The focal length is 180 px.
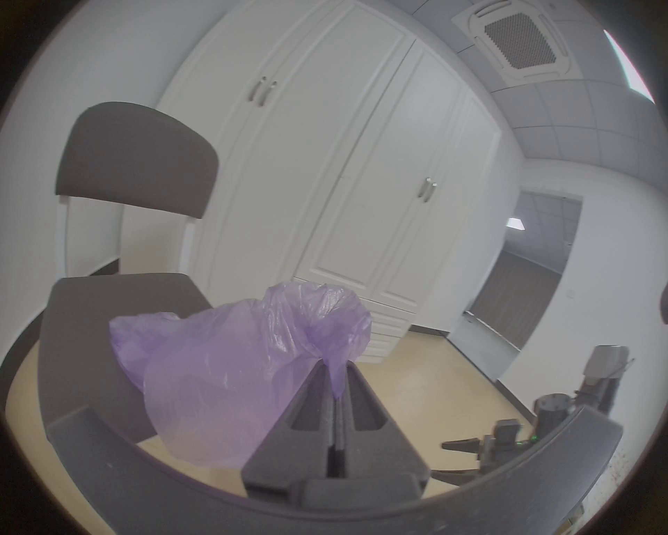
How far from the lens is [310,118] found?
0.530 meters

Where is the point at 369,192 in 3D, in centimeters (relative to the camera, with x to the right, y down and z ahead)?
(14.4, -30.7, 69.2)

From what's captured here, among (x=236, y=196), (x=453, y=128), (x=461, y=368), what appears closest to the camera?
(x=236, y=196)

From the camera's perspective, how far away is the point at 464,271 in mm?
1850

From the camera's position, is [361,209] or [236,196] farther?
[361,209]

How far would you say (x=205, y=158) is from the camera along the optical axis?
1.107 feet

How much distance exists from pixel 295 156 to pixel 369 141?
295 mm

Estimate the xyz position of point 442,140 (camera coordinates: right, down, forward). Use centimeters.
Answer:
(52.4, -61.5, 67.0)

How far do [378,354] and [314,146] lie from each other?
1.184 metres

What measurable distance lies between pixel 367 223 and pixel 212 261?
0.653 metres

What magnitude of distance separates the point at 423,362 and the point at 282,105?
1964 mm

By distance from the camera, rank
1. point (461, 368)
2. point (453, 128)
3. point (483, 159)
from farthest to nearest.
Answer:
1. point (461, 368)
2. point (483, 159)
3. point (453, 128)

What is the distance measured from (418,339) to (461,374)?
2.010 feet

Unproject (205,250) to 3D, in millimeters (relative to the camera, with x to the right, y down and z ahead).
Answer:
(-496, -68, 608)

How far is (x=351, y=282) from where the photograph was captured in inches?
32.78

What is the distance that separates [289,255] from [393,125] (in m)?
0.694

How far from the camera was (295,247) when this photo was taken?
703 millimetres

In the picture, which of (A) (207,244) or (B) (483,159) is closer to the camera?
(A) (207,244)

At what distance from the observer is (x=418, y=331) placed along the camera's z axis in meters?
2.006

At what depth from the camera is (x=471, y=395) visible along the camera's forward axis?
1.134m

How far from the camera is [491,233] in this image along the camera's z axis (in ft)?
5.787

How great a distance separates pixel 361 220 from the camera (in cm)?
73.2
